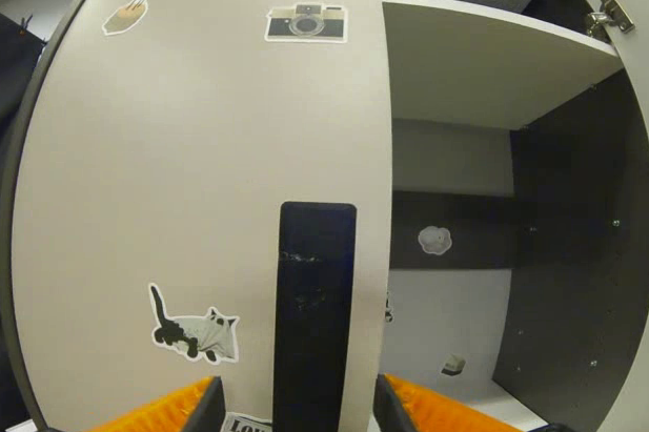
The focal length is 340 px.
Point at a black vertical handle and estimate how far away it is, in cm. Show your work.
Position in the image: (318, 224)
Endpoints: (274, 331), (348, 335)
Apparent span = √((348 − 274)² + (335 − 331)²) = 74 px
Physical span ≈ 3.4 cm
Distance from the camera = focal length × physical span ÷ apparent span = 340 × 3.4 ÷ 74 = 15.6 cm
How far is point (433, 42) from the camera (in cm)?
21.9
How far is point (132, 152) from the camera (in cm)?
16.7
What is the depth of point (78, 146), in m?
0.17
